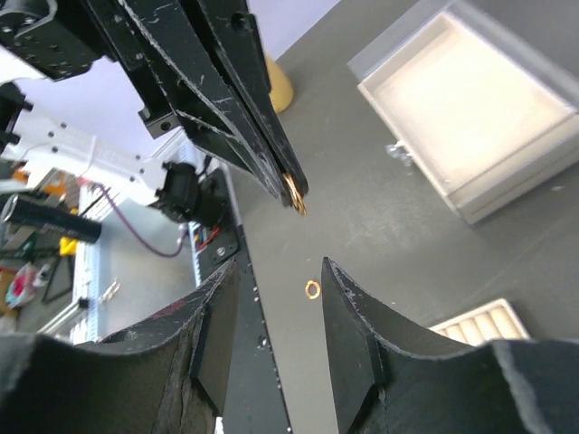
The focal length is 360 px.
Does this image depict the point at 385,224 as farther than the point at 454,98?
Yes

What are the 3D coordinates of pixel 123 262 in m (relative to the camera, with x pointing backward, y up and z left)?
(-0.833, -0.101, 0.392)

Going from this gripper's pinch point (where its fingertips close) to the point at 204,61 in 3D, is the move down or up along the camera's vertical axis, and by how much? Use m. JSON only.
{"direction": "up", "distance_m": 0.088}

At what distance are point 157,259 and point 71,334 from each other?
0.35 metres

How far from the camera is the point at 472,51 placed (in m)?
0.41

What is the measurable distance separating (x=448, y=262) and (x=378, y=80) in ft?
0.84

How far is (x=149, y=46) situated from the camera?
159mm

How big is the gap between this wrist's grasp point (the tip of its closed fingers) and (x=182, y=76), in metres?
0.09

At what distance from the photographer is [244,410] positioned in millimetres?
503

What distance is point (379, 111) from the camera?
446 millimetres

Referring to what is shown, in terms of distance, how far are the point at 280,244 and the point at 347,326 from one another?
479 millimetres

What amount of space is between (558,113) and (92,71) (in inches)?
30.74

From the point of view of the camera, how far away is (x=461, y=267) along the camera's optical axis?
393 mm

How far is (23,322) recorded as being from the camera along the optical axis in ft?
10.31

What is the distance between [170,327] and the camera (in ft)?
0.26

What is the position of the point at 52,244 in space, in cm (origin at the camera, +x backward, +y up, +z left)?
(-326.2, -22.8, 219.8)

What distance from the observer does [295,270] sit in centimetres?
53.2

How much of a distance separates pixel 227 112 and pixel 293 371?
16.22 inches

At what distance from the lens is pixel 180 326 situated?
0.262 feet

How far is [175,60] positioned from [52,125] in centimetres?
39.8

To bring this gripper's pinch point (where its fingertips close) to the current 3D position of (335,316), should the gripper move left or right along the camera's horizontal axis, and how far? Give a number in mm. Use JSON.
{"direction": "right", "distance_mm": 18}

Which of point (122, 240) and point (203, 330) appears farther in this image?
point (122, 240)

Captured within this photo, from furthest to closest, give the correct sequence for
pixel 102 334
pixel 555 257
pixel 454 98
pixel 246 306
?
pixel 102 334 > pixel 246 306 > pixel 454 98 > pixel 555 257

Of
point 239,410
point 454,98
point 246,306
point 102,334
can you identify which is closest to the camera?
point 454,98

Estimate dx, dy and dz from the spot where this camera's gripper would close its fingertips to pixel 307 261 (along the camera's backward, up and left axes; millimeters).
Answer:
(-376, -41, -30)

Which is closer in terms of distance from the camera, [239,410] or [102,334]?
[239,410]

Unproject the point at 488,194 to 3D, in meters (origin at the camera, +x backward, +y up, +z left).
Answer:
(-0.345, 0.025, -0.196)
